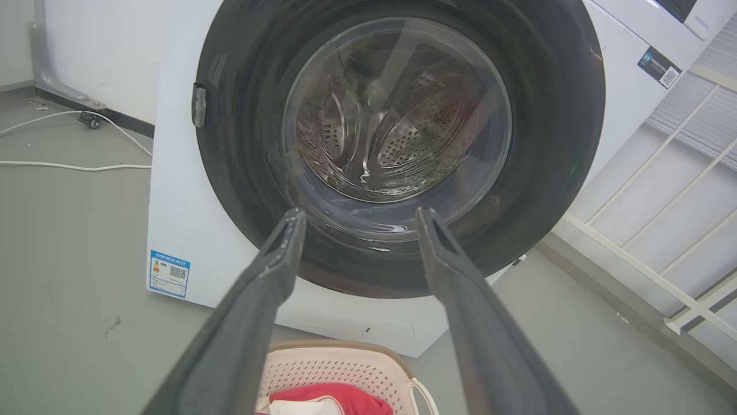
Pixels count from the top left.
Q1. I want to know how far the point at <516, 276> is from the camera.
A1. Roughly 1293 millimeters.

Q2. i need the depth for the point at <160, 154>
A2. The depth is 404 millimeters.

Q3. Quick one: depth of the point at <540, 222>?
A3. The point at <540, 222> sits about 402 millimeters away.

Q4. distance from camera to the point at <261, 139>?
A4. It's 378 millimeters away.

